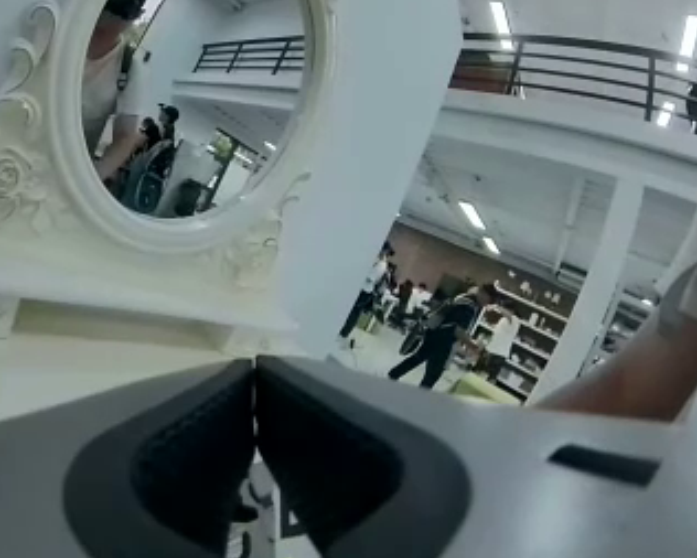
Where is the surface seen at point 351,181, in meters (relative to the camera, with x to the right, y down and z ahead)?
(0.016, -0.263, 0.900)

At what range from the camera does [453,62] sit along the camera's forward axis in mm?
1170

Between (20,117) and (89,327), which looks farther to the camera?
(89,327)

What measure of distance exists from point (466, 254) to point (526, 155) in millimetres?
3207

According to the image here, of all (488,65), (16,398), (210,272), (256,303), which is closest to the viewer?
(16,398)

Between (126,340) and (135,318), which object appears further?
(135,318)

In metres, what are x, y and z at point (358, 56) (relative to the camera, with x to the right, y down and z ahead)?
(0.050, -0.527, 0.698)

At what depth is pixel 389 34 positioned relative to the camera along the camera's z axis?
75.8 centimetres

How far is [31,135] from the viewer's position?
0.895 feet

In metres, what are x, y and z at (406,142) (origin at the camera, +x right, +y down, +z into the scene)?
(0.211, -0.445, 1.074)

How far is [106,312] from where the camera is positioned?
0.495 m

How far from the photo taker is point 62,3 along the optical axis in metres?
0.216

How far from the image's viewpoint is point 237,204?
0.628 metres

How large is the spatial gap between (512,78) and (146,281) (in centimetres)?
356.1

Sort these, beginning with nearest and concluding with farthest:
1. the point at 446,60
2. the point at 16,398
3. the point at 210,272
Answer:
the point at 16,398, the point at 210,272, the point at 446,60

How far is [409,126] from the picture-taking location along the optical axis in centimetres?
104.9

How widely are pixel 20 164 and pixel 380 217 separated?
1.014 meters

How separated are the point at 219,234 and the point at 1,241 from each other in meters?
0.384

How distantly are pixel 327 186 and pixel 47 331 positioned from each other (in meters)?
0.675

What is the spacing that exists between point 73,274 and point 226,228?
30.4 centimetres

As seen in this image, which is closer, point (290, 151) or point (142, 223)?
point (142, 223)

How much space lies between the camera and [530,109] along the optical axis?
8.521 ft

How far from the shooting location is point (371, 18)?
67.8 centimetres
